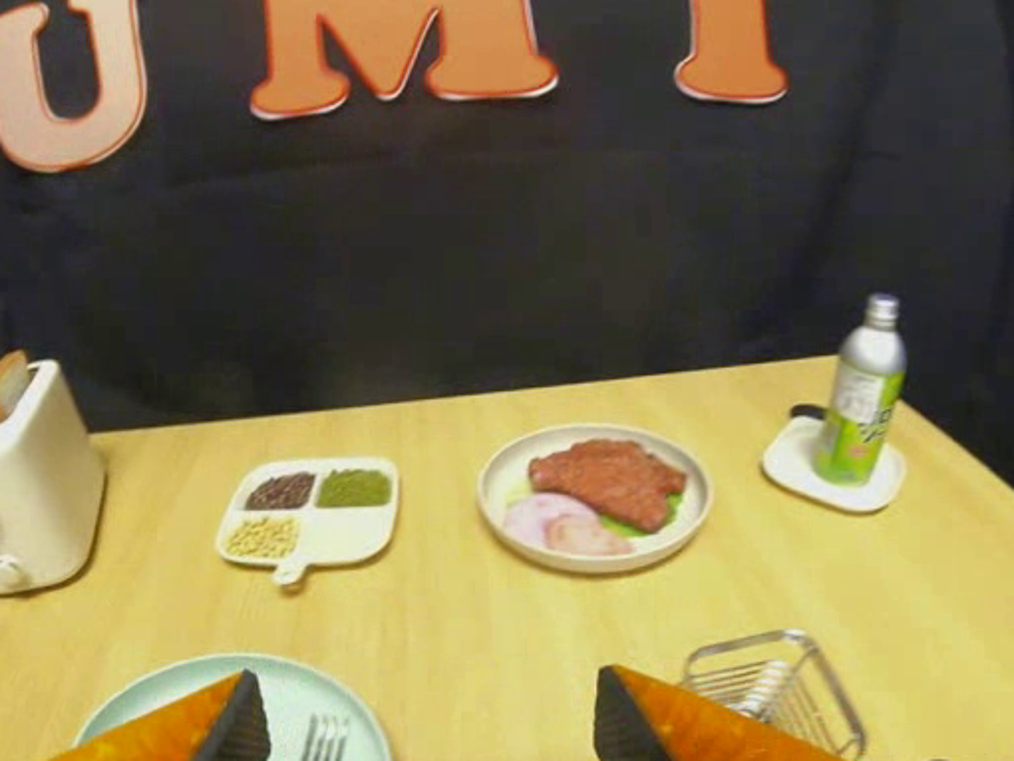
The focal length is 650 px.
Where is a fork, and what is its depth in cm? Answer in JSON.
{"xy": [327, 730], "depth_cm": 34.3}
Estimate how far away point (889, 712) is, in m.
0.285
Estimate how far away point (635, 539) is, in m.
0.490
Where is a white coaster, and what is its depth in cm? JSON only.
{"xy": [786, 456], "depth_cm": 55.4}
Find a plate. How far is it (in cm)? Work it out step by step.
Pixel: (504, 485)
Edge pixels: (478, 498), (710, 498)
Size in pixels = 710 − 478 = 232 px
Physical size ≈ 20.2 cm
Depth = focal length × physical size / size in pixels = 650 × 20.2 / 232 = 56.6 cm
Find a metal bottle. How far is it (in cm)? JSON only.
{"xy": [875, 352], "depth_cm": 43.4}
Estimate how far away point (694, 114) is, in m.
0.622
